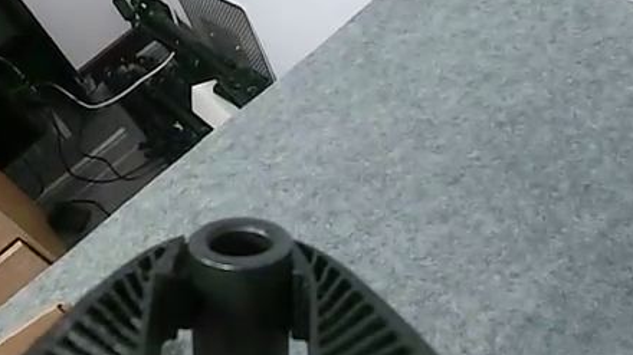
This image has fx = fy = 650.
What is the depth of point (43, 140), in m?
1.641
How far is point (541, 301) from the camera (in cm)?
37.9
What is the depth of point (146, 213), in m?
0.531
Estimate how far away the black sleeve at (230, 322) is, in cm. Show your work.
True span ≈ 1.9 cm
Endpoints: (192, 321), (292, 325)
Span in the image = sqrt((292 - 192)^2 + (325 - 321)^2) = 100 px
Depth = focal length * true span / span in the image = 650 * 1.9 / 100 = 12.3 cm
